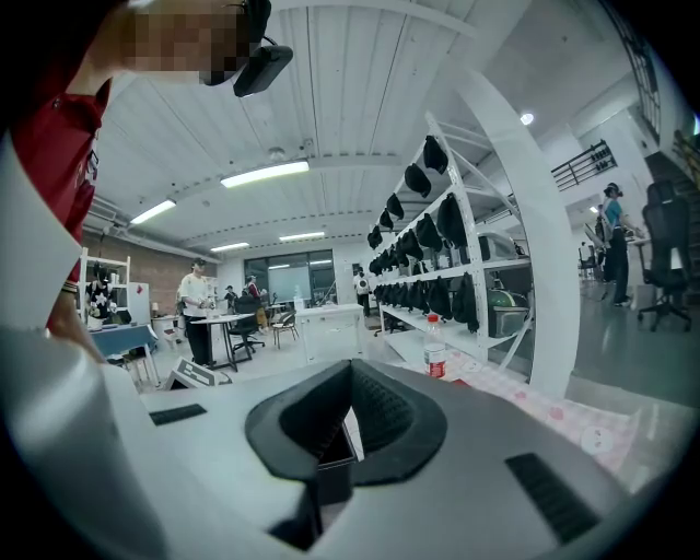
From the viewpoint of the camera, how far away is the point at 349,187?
2858mm

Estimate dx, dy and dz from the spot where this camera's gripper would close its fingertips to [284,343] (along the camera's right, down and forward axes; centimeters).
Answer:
(-139.8, 134.0, 312.0)

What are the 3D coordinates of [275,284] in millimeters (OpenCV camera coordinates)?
(-2010, 178, 4127)

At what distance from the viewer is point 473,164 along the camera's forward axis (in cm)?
102.4

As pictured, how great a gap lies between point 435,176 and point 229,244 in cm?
477.7

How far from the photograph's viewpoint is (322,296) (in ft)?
14.083

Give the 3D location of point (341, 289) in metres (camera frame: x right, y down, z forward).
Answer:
(-0.257, 0.296, 4.371)

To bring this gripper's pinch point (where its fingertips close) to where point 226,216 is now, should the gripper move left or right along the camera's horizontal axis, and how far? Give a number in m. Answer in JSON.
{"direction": "left", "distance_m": 2.710}

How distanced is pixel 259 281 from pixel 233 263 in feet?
3.398

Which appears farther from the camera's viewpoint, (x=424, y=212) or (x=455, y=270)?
(x=424, y=212)

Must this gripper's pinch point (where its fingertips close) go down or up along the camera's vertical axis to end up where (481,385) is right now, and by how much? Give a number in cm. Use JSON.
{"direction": "down", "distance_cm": 24.8}

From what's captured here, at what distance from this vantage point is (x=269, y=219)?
11.733ft

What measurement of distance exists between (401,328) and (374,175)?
2.933 m

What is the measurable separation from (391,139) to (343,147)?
2.104 feet

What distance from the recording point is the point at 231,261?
409.9 centimetres

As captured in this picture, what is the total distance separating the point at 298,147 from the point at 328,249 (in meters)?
2.732

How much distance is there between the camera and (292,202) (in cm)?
308.5

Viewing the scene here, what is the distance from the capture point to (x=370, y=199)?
3.354 m

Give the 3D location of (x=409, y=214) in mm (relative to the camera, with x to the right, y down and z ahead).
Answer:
(711, -774, 1891)

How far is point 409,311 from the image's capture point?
4.693 feet

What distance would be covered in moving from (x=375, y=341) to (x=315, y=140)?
10.344 ft

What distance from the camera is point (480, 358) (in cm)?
62.5

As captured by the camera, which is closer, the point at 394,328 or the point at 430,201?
the point at 430,201

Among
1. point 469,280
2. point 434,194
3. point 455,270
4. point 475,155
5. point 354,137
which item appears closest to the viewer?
point 469,280

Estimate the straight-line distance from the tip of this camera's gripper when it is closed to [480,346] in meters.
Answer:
0.865

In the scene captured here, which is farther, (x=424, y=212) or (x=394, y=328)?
(x=394, y=328)

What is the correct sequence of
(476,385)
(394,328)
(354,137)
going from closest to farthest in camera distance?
1. (476,385)
2. (354,137)
3. (394,328)
